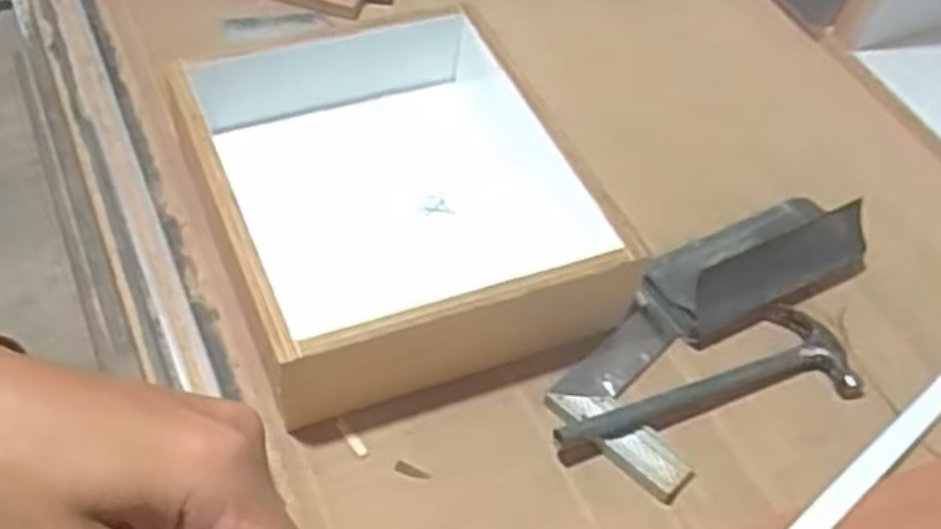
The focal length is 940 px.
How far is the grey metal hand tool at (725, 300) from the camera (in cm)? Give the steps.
Opposite edges: (548, 391), (863, 226)
Physical size across the line of sight ≈ 34.9 cm
Apparent size = √((863 - 548)² + (391 - 226)²) = 356 px
Depth = focal length · physical size / apparent size = 940 · 34.9 / 356 = 92.2 cm
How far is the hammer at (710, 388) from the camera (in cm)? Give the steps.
Opposite edges: (553, 437), (855, 371)
Physical size across the line of sight ≈ 28.9 cm
Apparent size = √((855 - 553)² + (437 - 371)²) = 309 px
Depth = focal length · physical size / apparent size = 940 · 28.9 / 309 = 87.9 cm
